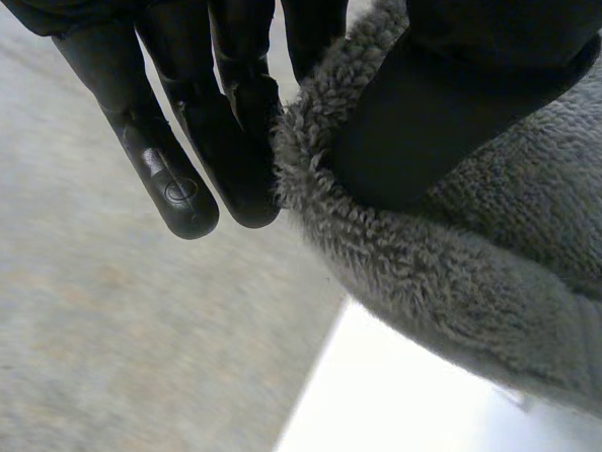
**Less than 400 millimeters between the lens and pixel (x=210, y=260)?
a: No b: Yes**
a

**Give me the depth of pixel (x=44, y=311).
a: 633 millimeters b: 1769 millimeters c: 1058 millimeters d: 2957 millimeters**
a

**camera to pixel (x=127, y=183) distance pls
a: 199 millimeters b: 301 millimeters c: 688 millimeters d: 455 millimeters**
c

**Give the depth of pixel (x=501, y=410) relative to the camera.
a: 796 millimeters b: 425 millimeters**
b

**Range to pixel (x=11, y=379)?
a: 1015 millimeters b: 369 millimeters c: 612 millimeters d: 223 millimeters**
c

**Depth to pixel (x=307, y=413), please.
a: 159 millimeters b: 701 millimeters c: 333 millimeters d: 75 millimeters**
b

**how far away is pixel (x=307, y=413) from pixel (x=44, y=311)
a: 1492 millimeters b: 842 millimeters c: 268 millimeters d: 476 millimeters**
d

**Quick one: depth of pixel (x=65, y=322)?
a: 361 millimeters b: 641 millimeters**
b

